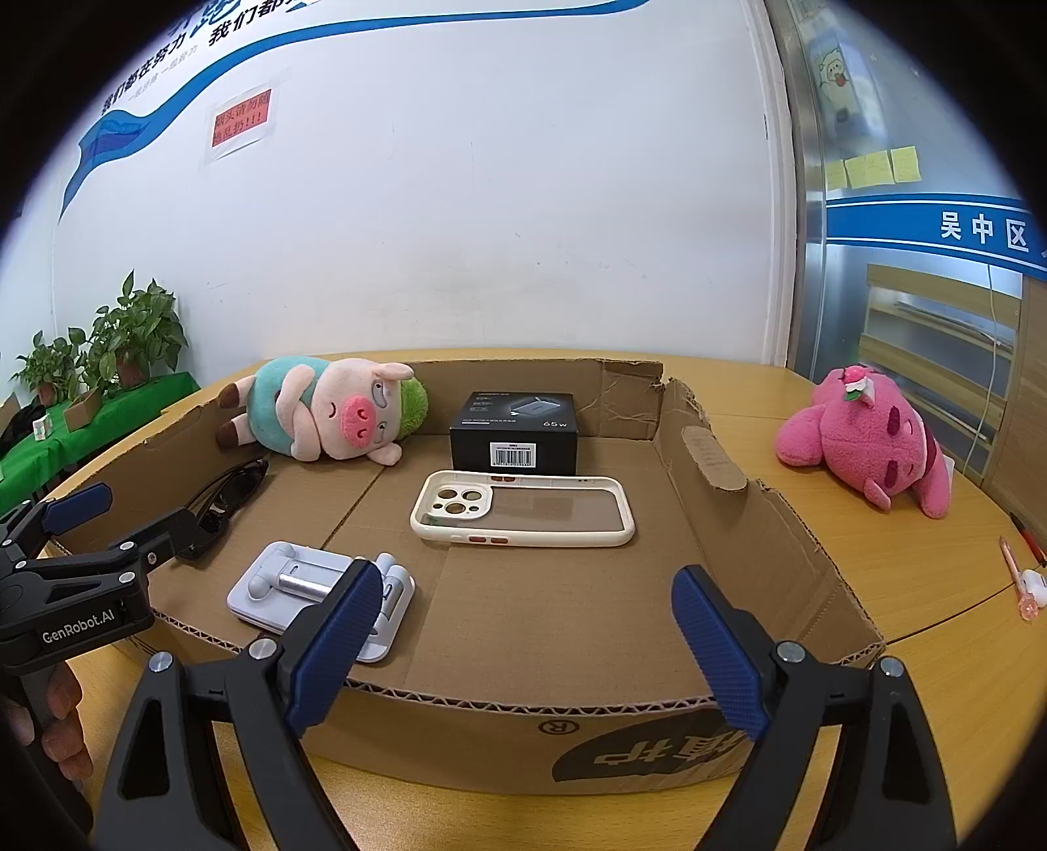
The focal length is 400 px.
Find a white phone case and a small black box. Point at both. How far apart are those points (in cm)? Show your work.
White phone case: at (492, 509), depth: about 28.9 cm
Small black box: at (503, 433), depth: about 31.0 cm
Gap across the image: about 5.7 cm
Depth gap = 31.0 - 28.9 = 2.1 cm
Total distance = sqrt(gap across the image^2 + depth gap^2) = sqrt(5.7^2 + 2.1^2) = 6.1 cm
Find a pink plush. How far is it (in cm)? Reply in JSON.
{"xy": [859, 423], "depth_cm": 28.1}
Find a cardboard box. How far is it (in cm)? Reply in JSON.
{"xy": [543, 671], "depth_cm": 16.8}
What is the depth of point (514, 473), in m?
0.323
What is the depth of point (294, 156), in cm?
67.2
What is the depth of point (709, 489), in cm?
24.9
